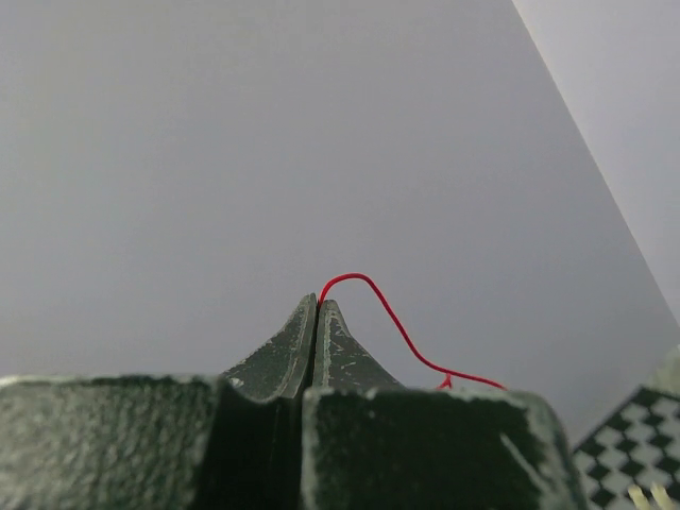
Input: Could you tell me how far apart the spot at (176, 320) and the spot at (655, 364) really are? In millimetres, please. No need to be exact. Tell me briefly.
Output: Approximately 930 millimeters.
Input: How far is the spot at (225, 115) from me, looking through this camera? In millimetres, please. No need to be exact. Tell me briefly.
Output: The spot at (225, 115) sits about 621 millimeters away.
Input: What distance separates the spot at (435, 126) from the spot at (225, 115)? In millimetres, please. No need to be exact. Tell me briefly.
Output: Around 351 millimeters, point to point.
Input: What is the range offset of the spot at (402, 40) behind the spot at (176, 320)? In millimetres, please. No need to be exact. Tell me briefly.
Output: About 92 millimeters.
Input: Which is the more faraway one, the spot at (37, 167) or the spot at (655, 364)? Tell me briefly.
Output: My answer is the spot at (655, 364).
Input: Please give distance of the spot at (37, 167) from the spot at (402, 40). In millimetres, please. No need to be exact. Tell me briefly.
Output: The distance is about 587 millimeters.
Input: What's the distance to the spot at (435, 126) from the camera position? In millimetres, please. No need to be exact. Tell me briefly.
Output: 720 millimeters.
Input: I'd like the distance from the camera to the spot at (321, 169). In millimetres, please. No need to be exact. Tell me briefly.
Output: Looks like 665 millimeters.
